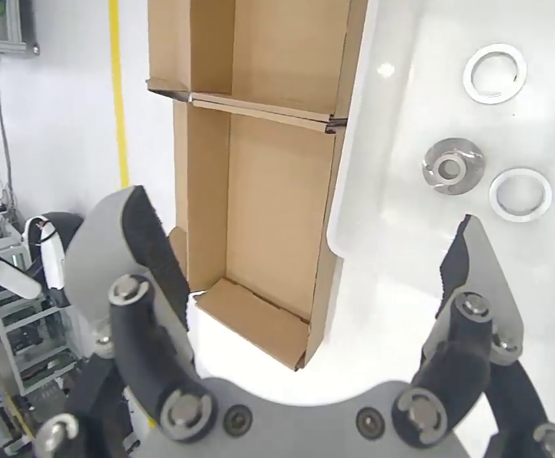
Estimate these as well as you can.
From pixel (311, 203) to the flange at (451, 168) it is 17.6 cm.
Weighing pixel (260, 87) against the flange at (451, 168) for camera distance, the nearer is the flange at (451, 168).
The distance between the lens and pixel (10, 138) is 306.1 cm.
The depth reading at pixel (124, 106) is 182.0 cm.
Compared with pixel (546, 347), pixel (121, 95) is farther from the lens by 152.4 cm.
